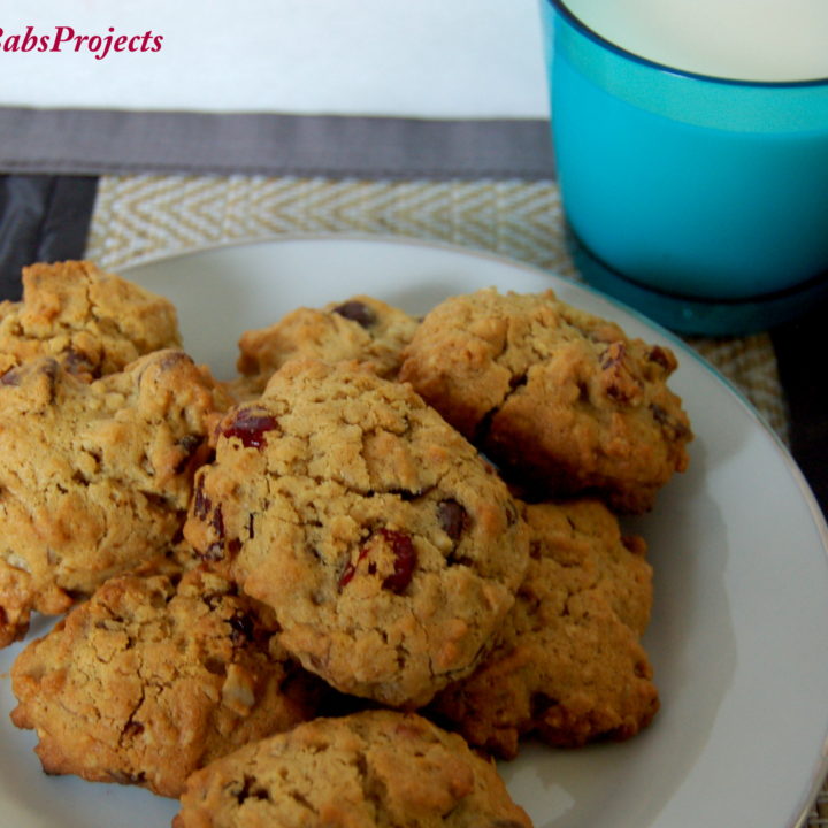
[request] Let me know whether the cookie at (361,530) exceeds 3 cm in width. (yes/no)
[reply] Yes
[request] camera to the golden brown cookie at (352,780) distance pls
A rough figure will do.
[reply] Somewhere near 27 cm.
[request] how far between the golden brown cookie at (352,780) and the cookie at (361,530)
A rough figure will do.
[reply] 5 cm
